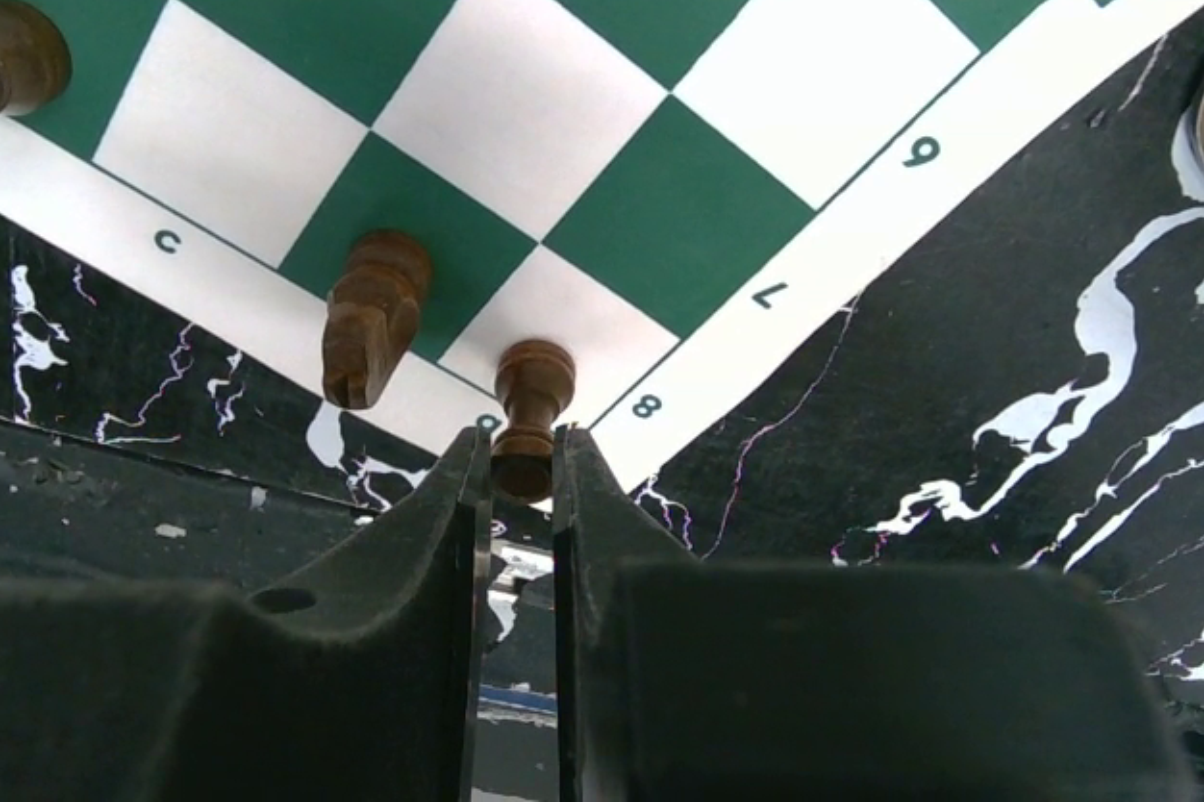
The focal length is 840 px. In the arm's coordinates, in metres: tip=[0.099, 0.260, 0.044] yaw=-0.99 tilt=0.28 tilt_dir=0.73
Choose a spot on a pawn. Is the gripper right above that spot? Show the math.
Pawn: pixel (533, 364)
Going straight down, the gripper lands at: (529, 387)
Gap right in the picture ≈ 0.000 m
Gap up in the picture ≈ 0.002 m
Picture right, in the arm's axes = (cos(yaw), sin(yaw)) = (cos(-0.99), sin(-0.99)) = (0.549, -0.836)
Picture up, in the arm's axes = (-sin(yaw), cos(yaw)) = (0.836, 0.549)
Move = gap right * picture right + gap up * picture up = 0.000 * (0.549, -0.836) + 0.002 * (0.836, 0.549) = (0.002, 0.001) m
New position = tip + move = (0.099, 0.260) + (0.002, 0.001) = (0.101, 0.261) m
Length of the move = sqrt(0.002^2 + 0.001^2) = 0.002 m
Lined up (within 0.02 m)? 0.002 < 0.02, so yes
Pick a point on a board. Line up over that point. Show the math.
Board: pixel (670, 89)
Going straight down, the gripper lands at: (529, 387)
Gap right in the picture ≈ 0.025 m
Gap up in the picture ≈ 0.056 m
Picture right, in the arm's axes = (cos(yaw), sin(yaw)) = (cos(-0.99), sin(-0.99)) = (0.549, -0.836)
Picture up, in the arm's axes = (-sin(yaw), cos(yaw)) = (0.836, 0.549)
Move = gap right * picture right + gap up * picture up = 0.025 * (0.549, -0.836) + 0.056 * (0.836, 0.549) = (0.061, 0.010) m
New position = tip + move = (0.099, 0.260) + (0.061, 0.010) = (0.160, 0.270) m
Length of the move = sqrt(0.061^2 + 0.010^2) = 0.062 m
Lined up before the move (within 0.02 m)? 0.062 >= 0.02, so no
